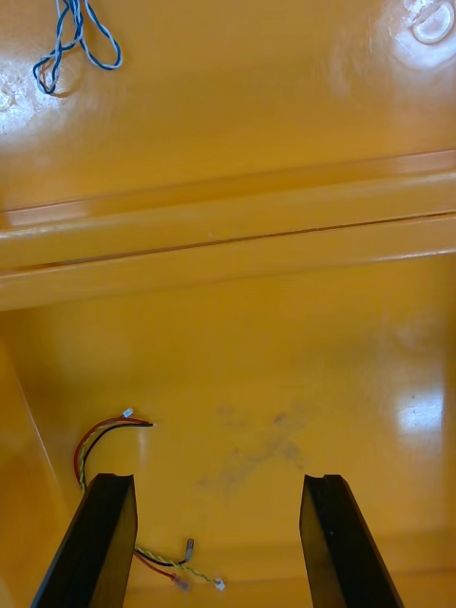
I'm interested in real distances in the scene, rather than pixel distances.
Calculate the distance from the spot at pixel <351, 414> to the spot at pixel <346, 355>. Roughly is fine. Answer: about 4 centimetres
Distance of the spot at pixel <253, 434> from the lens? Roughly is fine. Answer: about 25 centimetres
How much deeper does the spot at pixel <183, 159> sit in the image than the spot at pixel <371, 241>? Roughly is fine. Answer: about 5 centimetres
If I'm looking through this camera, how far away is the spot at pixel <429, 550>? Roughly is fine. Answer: about 28 centimetres
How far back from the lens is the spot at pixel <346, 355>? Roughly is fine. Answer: about 23 centimetres
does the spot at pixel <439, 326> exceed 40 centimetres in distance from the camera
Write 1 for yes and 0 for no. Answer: 0
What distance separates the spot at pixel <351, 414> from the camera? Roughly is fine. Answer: about 24 centimetres
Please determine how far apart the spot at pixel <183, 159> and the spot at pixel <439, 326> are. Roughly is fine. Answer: about 17 centimetres
